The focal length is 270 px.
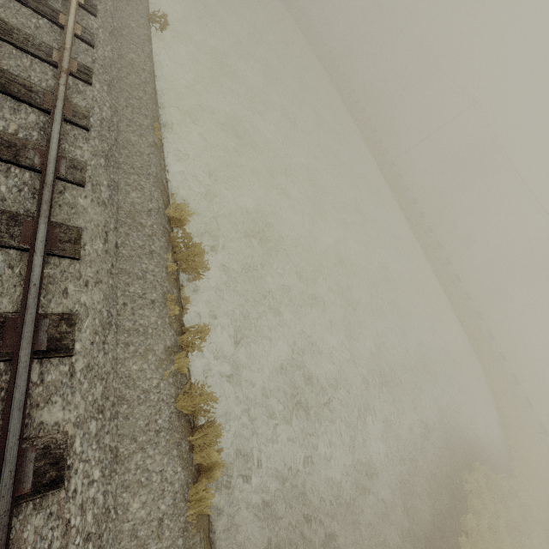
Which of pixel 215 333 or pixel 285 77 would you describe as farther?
pixel 285 77

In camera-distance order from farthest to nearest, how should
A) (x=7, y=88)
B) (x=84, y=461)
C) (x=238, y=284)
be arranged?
(x=238, y=284), (x=7, y=88), (x=84, y=461)

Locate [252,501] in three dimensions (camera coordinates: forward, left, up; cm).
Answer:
(509, 41, -420)

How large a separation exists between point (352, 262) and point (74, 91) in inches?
478

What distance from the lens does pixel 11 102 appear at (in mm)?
4426

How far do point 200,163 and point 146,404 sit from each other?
25.3ft

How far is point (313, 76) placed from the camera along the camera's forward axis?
101 feet

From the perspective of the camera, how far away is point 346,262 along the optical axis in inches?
536

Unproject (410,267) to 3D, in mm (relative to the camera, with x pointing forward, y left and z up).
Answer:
(22094, -10943, 587)

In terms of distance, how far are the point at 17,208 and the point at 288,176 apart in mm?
11708

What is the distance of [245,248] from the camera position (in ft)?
28.5

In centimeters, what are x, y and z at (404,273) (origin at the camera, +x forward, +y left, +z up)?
(2000, -947, 9)

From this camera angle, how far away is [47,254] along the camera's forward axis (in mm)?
3783

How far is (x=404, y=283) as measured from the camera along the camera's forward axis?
18.7 metres

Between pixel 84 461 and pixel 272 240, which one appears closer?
pixel 84 461

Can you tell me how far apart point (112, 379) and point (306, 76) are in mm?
33256

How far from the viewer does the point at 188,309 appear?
573 cm

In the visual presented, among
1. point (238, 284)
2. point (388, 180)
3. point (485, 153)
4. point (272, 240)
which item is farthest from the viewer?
point (485, 153)

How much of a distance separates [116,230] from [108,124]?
8.37 feet

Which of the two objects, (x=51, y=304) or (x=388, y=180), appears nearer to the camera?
(x=51, y=304)

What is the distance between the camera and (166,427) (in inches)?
158
